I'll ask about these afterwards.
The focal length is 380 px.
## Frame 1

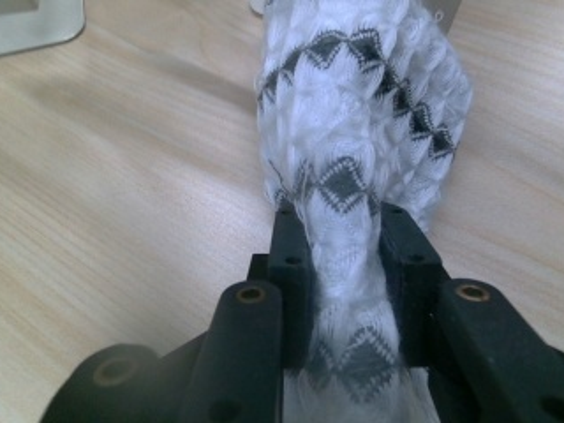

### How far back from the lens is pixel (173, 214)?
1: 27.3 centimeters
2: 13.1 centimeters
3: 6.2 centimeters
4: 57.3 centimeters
2: 13.1 centimeters

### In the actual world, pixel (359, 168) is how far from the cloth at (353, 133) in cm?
0.8 centimeters

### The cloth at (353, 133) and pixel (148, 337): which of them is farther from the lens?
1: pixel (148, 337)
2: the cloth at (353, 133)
1: pixel (148, 337)

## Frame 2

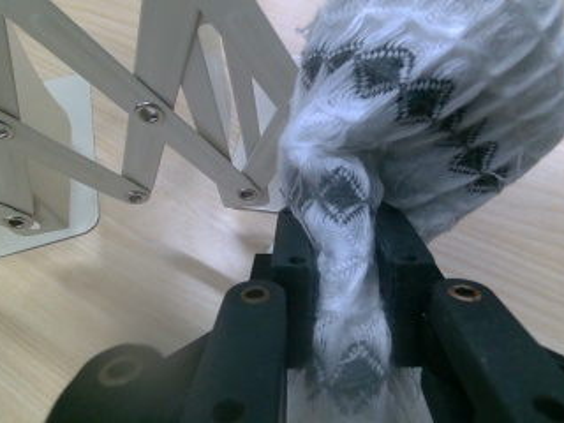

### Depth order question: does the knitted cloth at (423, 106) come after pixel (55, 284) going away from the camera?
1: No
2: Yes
1: No

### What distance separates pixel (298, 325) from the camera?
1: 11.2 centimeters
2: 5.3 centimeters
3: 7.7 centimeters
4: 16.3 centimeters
3: 7.7 centimeters

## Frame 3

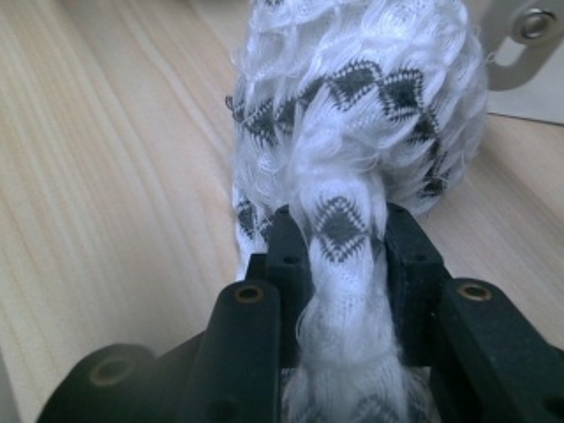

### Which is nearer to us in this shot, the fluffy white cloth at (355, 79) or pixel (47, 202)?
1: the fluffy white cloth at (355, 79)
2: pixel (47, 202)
1: the fluffy white cloth at (355, 79)

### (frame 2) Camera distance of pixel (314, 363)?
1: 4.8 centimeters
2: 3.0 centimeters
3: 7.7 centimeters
3: 7.7 centimeters

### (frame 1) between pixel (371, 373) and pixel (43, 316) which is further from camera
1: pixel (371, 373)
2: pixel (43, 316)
2: pixel (43, 316)

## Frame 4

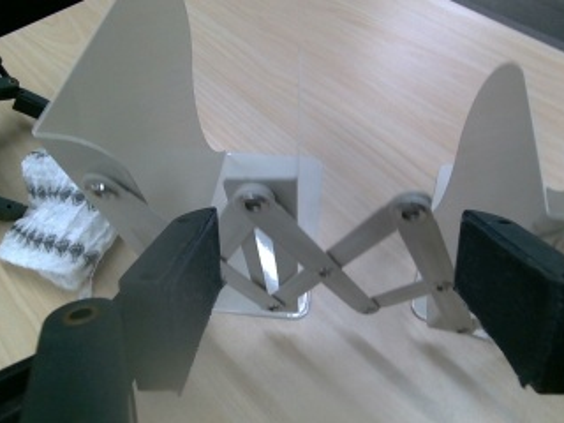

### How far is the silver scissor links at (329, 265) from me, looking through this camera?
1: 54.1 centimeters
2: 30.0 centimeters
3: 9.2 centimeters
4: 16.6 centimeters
4: 16.6 centimeters

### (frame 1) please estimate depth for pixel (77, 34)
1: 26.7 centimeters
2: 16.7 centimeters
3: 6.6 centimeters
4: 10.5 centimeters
2: 16.7 centimeters

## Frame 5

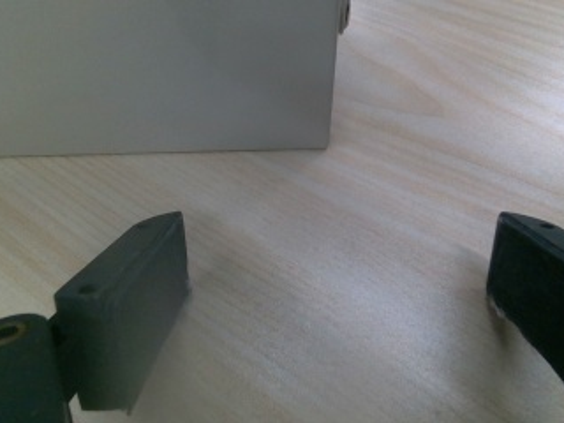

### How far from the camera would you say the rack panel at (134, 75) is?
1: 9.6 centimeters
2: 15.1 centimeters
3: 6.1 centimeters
1: 9.6 centimeters

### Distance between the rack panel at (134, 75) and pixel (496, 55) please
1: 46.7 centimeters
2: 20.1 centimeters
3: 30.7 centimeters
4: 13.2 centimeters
4: 13.2 centimeters

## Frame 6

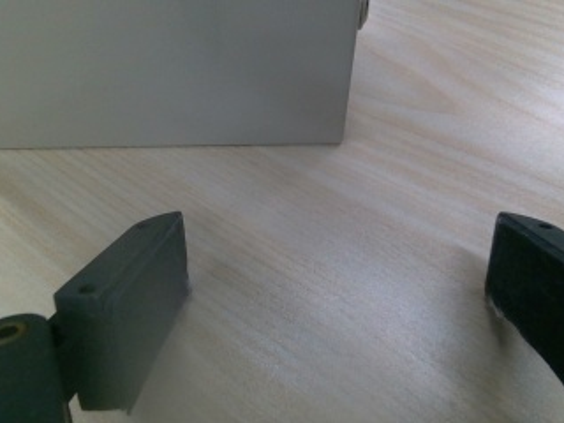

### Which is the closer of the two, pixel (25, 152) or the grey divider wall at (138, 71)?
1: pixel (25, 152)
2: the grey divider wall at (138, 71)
2: the grey divider wall at (138, 71)

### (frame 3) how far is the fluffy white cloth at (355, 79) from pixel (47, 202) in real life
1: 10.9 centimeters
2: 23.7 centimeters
1: 10.9 centimeters

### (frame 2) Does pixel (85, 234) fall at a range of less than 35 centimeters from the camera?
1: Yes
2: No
1: Yes

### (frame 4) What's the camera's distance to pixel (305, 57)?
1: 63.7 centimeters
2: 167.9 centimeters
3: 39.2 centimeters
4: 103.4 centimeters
3: 39.2 centimeters

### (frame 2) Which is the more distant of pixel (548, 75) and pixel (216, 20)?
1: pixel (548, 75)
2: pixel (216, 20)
2: pixel (216, 20)

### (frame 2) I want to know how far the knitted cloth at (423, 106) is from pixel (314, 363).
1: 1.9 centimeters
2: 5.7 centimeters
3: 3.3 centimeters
2: 5.7 centimeters

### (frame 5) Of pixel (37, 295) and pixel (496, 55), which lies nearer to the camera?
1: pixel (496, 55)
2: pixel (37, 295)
2: pixel (37, 295)

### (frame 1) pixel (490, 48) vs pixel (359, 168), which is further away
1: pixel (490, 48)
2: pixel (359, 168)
1: pixel (490, 48)

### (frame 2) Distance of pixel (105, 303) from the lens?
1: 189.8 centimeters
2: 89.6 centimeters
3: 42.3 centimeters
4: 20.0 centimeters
4: 20.0 centimeters

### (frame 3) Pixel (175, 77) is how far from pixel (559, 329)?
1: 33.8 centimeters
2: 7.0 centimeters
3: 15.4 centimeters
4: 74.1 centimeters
3: 15.4 centimeters

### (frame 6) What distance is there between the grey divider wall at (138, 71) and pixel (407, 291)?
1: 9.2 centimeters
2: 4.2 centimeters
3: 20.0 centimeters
1: 9.2 centimeters

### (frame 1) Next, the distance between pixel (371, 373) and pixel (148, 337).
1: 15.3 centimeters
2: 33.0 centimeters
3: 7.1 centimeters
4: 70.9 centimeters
3: 7.1 centimeters

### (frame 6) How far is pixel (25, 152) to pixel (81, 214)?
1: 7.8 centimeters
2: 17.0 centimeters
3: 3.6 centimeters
3: 3.6 centimeters

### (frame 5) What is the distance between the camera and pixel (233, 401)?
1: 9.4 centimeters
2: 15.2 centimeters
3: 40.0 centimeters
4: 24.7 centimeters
1: 9.4 centimeters

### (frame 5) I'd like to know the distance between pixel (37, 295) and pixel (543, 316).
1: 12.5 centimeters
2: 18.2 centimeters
1: 12.5 centimeters

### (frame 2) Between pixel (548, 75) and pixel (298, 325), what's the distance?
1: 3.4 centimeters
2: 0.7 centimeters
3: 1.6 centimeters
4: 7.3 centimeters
4: 7.3 centimeters

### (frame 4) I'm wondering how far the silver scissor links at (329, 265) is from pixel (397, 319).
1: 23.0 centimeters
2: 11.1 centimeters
2: 11.1 centimeters

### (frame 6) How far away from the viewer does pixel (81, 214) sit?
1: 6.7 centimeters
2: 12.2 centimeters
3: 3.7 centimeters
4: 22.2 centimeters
2: 12.2 centimeters

